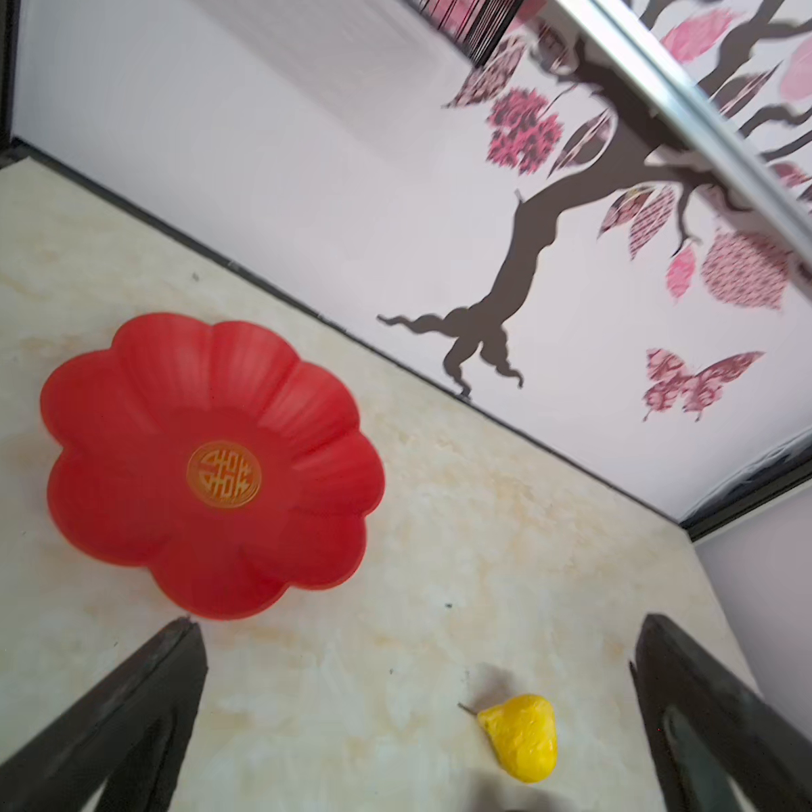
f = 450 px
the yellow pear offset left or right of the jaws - right by 83 mm
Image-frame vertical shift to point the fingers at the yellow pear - down
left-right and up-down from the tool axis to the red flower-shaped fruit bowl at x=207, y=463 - left by 173 mm, down by 137 mm
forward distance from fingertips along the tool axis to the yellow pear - 137 mm
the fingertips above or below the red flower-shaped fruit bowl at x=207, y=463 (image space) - below
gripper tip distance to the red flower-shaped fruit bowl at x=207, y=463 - 336 mm
